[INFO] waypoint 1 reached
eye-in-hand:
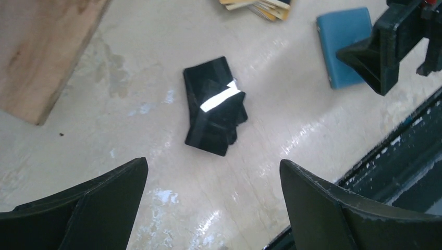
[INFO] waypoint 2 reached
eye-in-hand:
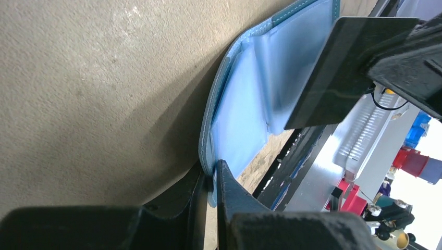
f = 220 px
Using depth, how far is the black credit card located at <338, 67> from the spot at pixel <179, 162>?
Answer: roughly 4.4 inches
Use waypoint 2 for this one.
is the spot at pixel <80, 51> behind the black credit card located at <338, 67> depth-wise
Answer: no
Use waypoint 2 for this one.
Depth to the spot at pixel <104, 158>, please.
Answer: roughly 3.9 inches
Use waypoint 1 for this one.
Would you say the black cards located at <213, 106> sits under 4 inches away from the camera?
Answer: no
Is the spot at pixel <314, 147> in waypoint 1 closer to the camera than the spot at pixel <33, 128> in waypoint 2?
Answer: no
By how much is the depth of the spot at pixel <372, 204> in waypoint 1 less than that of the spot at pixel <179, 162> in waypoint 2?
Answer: 2.3 inches
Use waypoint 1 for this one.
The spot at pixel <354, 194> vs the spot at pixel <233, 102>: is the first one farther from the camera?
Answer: no
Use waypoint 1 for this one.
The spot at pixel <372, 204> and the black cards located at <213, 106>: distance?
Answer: roughly 8.5 inches
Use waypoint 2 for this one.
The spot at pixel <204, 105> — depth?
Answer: roughly 5.3 inches
